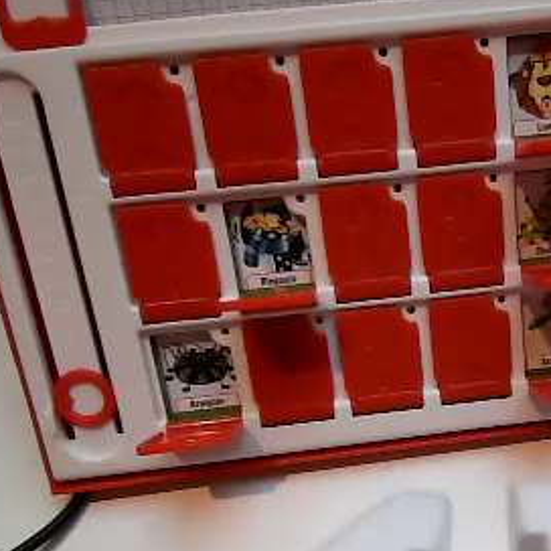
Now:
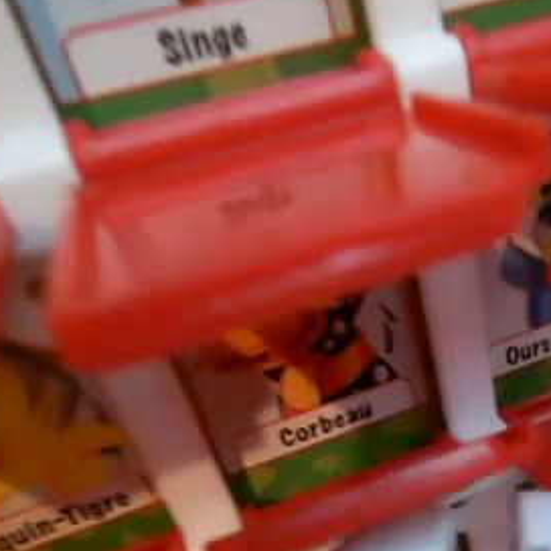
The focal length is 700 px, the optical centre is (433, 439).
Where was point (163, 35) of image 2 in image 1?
out of view
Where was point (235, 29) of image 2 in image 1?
out of view
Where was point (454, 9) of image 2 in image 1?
out of view
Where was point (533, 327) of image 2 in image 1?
out of view
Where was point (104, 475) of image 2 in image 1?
out of view
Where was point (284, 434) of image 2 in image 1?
out of view
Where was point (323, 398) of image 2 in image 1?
out of view
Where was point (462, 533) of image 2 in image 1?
out of view
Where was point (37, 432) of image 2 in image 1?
out of view
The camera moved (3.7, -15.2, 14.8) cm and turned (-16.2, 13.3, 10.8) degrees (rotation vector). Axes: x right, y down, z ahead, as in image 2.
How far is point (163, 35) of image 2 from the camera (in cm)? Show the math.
Match in image 1: out of view, so can't triangulate
Depth ≈ 5.6 cm
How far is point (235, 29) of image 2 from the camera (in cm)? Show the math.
Match in image 1: out of view, so can't triangulate
Depth ≈ 5.7 cm
